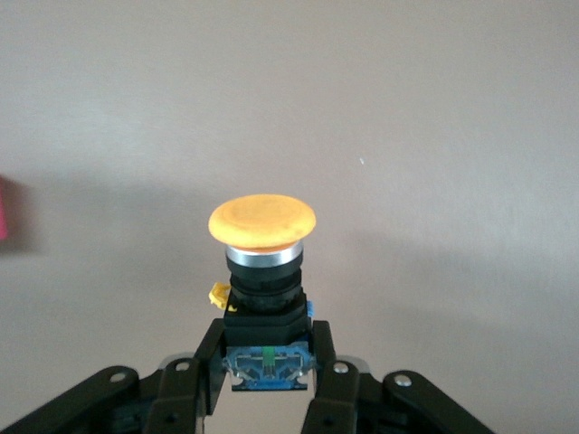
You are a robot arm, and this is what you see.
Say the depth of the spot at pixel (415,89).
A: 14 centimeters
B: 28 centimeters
B
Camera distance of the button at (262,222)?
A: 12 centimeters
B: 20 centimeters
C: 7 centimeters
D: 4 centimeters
A
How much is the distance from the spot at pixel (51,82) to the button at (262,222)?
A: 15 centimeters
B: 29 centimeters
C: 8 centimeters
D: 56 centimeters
B
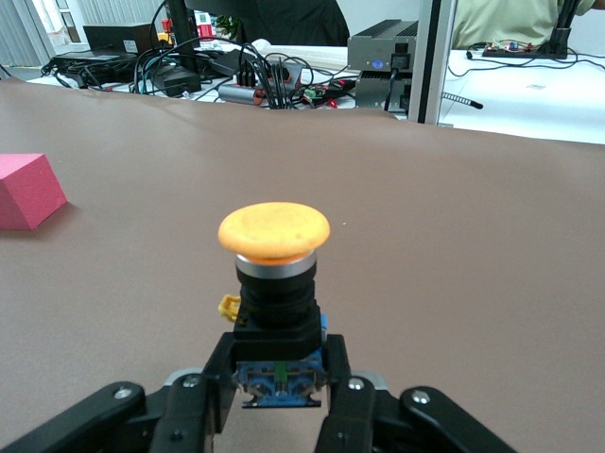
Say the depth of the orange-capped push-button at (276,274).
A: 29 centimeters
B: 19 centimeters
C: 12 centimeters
C
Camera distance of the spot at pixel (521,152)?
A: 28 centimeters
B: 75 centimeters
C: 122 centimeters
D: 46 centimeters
D
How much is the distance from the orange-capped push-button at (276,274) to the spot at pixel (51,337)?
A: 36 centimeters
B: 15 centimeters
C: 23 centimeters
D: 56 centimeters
C
